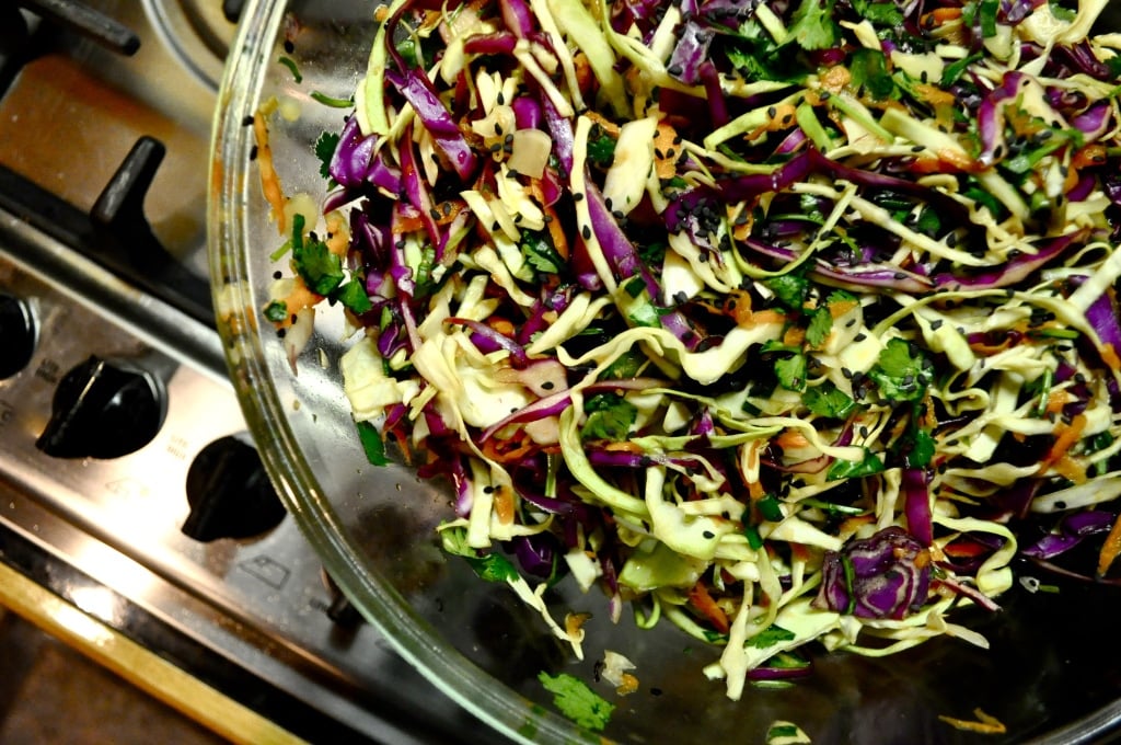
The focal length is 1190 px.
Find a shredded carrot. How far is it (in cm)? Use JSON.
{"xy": [268, 167], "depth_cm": 34.3}
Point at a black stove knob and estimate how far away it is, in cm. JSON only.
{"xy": [103, 411], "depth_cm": 37.3}
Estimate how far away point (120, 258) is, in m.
0.393
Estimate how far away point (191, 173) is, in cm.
41.9
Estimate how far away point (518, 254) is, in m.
0.323
